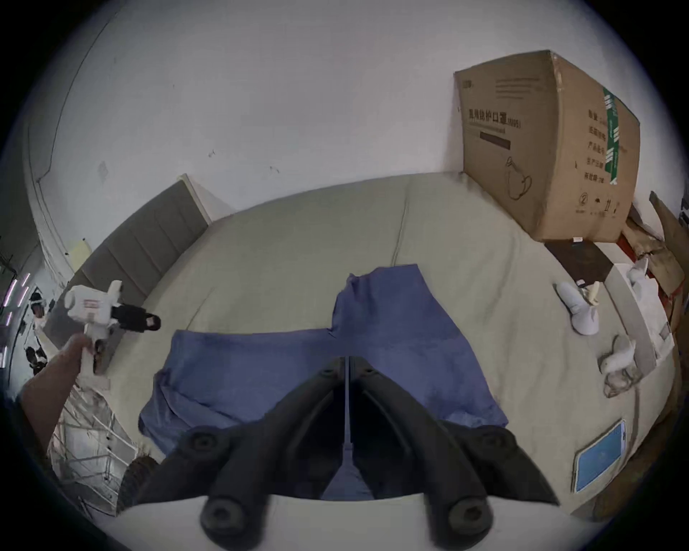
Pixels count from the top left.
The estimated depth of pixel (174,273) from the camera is 28.8 inches.
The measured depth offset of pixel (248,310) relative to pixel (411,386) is 7.5 inches.
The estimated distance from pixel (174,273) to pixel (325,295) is 32.2 inches.
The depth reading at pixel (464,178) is 28.3 inches.
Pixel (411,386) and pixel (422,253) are 11.4 inches apart.
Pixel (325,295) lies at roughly 16.1 inches from the camera.
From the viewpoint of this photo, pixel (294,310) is 15.7 inches away.
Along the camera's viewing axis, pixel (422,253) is 17.1 inches out.
